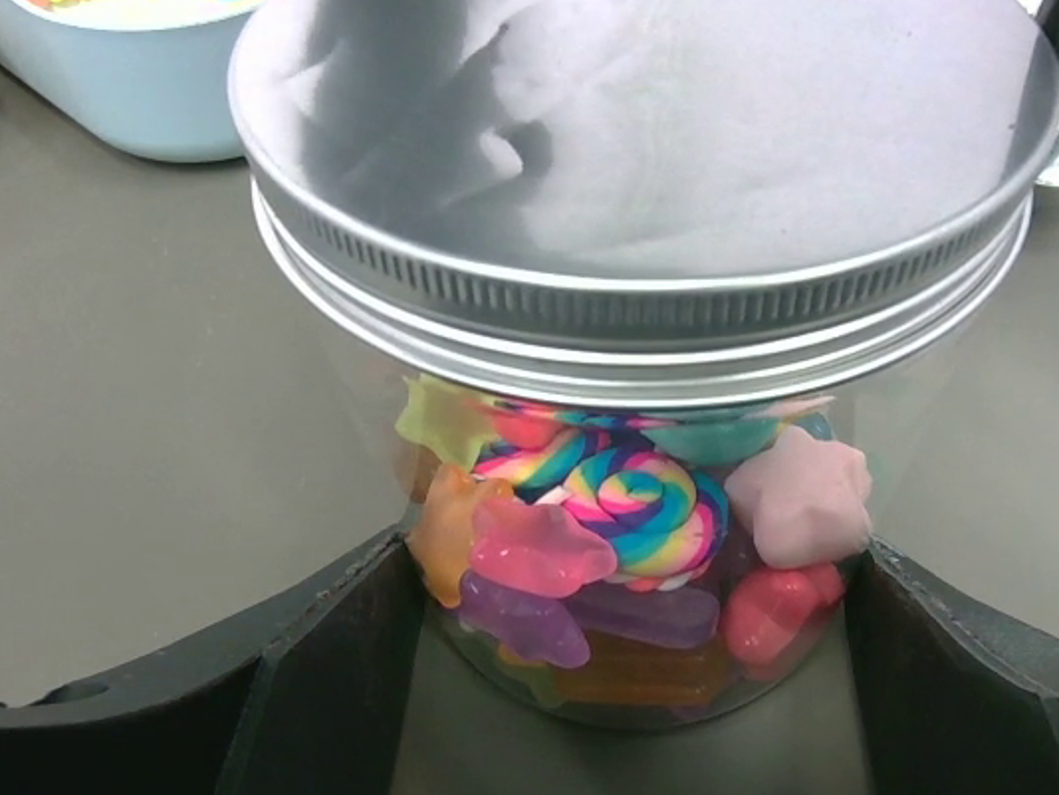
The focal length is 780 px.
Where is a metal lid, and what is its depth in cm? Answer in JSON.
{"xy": [601, 191], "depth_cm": 7.3}
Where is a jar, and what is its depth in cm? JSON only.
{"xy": [623, 236], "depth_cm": 7.0}
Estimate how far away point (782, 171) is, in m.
0.075
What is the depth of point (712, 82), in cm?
8.2
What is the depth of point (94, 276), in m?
0.188
